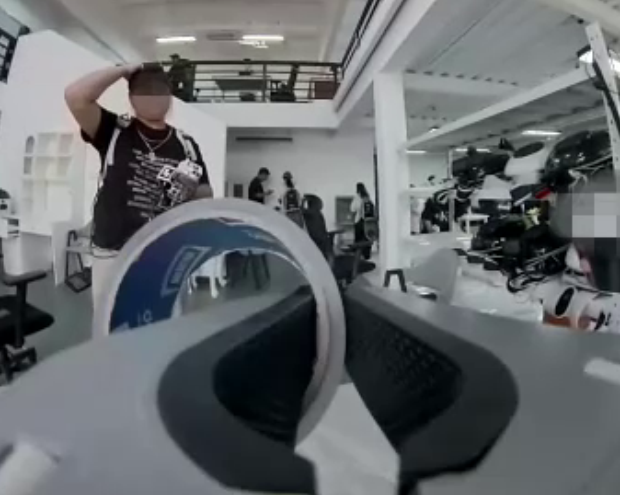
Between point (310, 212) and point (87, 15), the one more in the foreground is point (310, 212).
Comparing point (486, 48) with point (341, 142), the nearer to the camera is point (486, 48).
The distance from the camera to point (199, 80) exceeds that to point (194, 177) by 12.7 feet.
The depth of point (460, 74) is 9.5 feet.
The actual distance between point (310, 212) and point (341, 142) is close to 11.3 feet.
